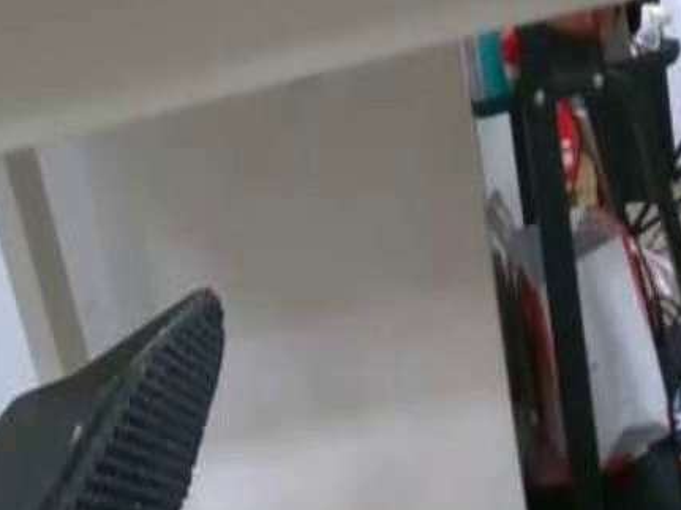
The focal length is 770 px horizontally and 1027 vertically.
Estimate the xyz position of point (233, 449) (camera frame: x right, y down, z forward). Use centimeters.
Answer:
(-11.8, 16.9, 93.3)

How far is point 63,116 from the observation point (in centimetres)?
26.9

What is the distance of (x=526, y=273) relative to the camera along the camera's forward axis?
1107mm

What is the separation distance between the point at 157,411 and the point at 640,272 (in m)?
1.09

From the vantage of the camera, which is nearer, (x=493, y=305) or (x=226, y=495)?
(x=493, y=305)

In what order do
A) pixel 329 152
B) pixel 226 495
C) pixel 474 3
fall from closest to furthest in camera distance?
pixel 474 3, pixel 329 152, pixel 226 495

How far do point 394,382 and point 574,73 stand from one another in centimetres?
36.1

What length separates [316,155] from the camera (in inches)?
33.25

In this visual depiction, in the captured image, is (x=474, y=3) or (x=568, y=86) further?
(x=568, y=86)

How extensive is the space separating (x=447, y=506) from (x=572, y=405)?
0.685ft

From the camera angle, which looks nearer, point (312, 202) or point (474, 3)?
point (474, 3)

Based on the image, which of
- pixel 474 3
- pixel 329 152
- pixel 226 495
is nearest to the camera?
pixel 474 3

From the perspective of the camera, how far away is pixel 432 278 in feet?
2.80

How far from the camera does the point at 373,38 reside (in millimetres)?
245

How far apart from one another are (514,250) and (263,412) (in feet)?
1.44

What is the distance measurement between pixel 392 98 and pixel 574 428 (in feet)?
1.41

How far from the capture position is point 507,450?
88.0cm

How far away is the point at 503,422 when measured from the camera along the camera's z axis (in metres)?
0.87

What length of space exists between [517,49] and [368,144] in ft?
0.73

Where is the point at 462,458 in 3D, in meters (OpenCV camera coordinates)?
(0.145, 0.178, 0.892)

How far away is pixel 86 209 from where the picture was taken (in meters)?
0.90

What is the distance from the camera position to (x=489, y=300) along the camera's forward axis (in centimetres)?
84.8

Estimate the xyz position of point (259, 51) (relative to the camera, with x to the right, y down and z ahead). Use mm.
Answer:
(-24, -49, 252)
